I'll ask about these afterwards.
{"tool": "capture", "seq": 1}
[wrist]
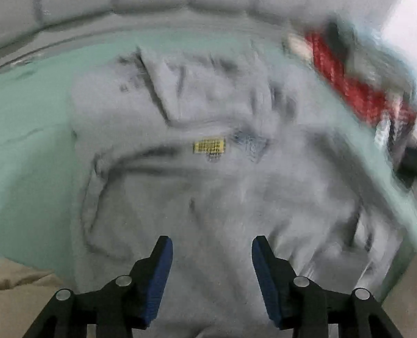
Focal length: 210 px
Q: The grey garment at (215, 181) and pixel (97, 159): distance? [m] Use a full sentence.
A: The direct distance between the grey garment at (215, 181) and pixel (97, 159) works out to 0.152m.
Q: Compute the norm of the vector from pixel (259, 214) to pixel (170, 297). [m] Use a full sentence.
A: The distance from pixel (259, 214) to pixel (170, 297) is 0.148m.
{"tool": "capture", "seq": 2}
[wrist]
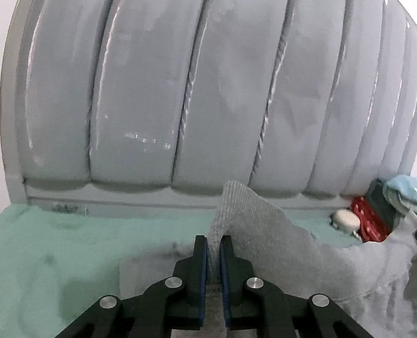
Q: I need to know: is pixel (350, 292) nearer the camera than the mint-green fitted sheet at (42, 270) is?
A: Yes
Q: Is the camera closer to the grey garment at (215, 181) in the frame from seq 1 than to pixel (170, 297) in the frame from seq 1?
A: No
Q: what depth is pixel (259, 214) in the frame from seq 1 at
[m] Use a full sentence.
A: Pixel (259, 214) in the frame from seq 1 is at a depth of 0.261m.
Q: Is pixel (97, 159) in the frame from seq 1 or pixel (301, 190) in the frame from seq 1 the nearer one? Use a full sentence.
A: Between pixel (97, 159) in the frame from seq 1 and pixel (301, 190) in the frame from seq 1, the one closer to the camera is pixel (97, 159) in the frame from seq 1.
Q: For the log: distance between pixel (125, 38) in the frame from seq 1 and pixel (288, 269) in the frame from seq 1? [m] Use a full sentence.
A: Between pixel (125, 38) in the frame from seq 1 and pixel (288, 269) in the frame from seq 1, the distance is 0.509m.
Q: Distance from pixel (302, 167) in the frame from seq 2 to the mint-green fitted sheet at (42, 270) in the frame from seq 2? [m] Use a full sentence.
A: From the mint-green fitted sheet at (42, 270) in the frame from seq 2 to pixel (302, 167) in the frame from seq 2 it is 0.608m.
